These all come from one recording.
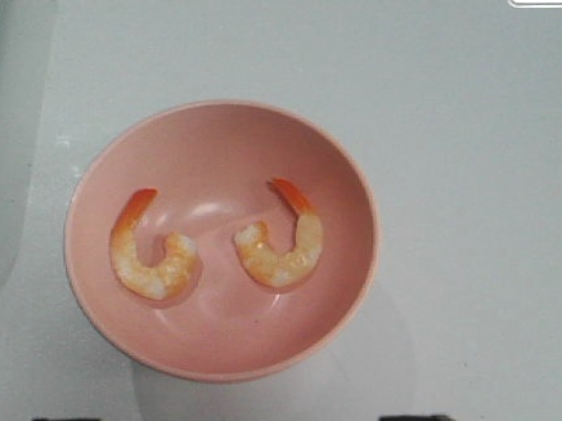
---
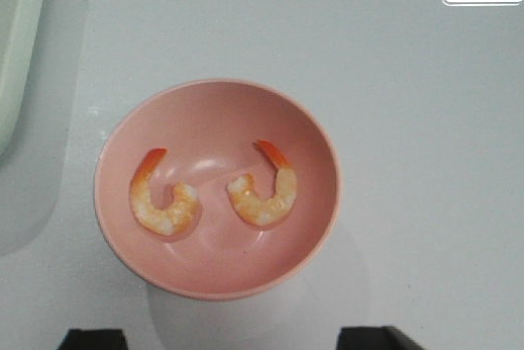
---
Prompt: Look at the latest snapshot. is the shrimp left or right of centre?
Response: left

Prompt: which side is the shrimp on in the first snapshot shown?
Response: left

